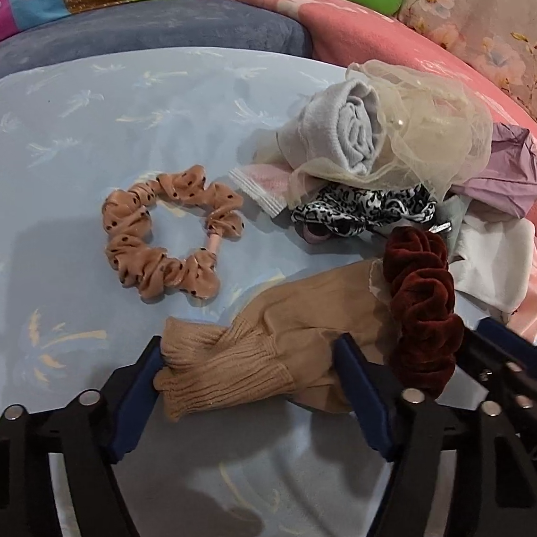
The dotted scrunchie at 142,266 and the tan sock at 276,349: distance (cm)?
6.7

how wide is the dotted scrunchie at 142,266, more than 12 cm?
No

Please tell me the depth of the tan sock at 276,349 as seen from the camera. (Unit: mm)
105

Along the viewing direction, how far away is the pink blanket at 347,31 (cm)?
43.6

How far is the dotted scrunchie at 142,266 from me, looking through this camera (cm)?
12.2

